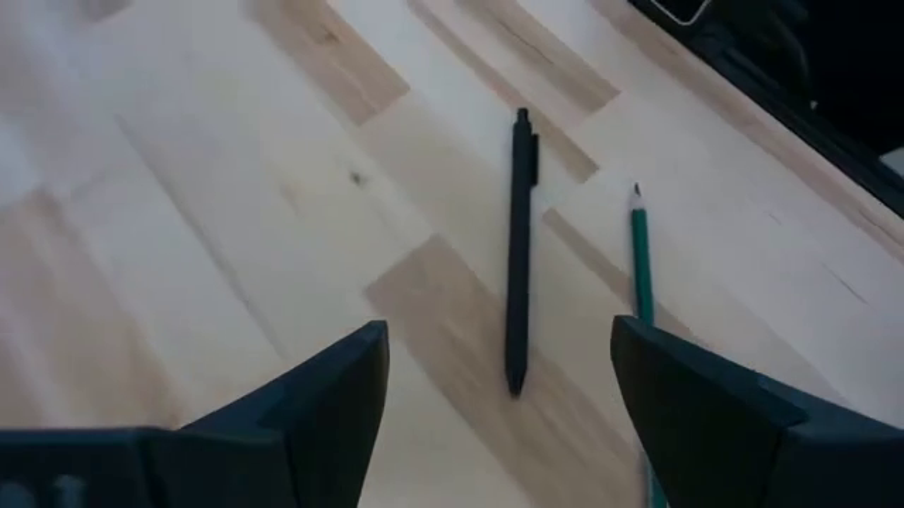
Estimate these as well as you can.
<question>Measured directly from the gripper's fingertips, is the dark green pencil at (643, 275) more than 30 cm away?</question>
<answer>no</answer>
<question>Determine whether the gripper, moving straight ahead, would miss the black pen at (521, 254) by more than 1 cm. Is it so?</question>
<answer>yes</answer>
